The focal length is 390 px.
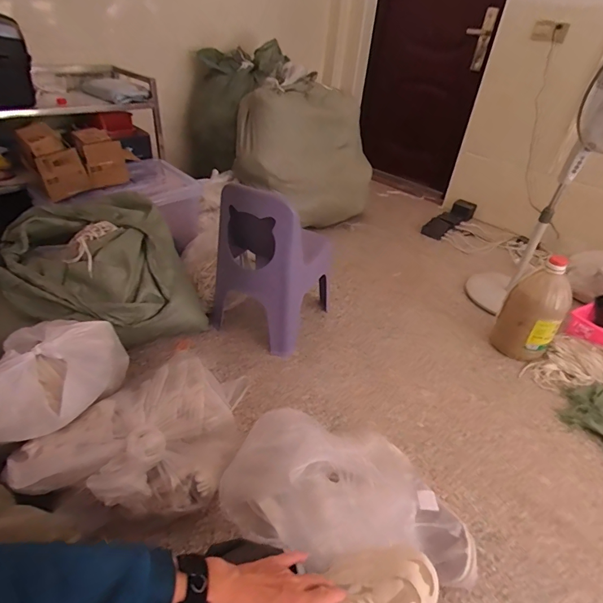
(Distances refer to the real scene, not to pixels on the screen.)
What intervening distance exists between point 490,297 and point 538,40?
50.53 inches

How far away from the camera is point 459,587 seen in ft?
2.85

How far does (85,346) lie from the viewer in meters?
0.96

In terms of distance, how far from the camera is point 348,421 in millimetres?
1223

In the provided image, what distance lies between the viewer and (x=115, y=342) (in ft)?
3.38

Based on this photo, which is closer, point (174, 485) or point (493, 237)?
point (174, 485)

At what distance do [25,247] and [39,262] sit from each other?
0.11 metres

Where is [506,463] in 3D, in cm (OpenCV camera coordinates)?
(59.5, 47.0, 114.3)

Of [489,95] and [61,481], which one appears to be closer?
[61,481]

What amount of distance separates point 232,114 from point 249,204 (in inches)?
43.99

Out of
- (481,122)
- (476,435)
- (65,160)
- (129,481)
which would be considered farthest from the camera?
(481,122)

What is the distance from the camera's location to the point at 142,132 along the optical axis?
1.82 m

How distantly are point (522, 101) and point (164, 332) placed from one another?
2.12 m

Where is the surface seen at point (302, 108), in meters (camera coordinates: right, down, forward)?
(0.006, -0.871, 1.771)

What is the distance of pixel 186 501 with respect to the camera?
2.862 ft

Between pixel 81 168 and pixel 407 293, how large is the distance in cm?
139.4

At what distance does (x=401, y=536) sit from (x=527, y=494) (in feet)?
1.93

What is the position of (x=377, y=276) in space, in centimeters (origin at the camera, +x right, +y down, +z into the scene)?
(36.5, -12.1, 188.9)

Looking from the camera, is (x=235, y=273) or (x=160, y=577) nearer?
(x=160, y=577)

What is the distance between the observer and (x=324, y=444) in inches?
29.50

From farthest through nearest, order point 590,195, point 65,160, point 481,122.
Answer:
point 481,122 > point 590,195 > point 65,160

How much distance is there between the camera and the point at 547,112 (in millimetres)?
2008

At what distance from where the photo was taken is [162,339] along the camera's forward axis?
1405mm
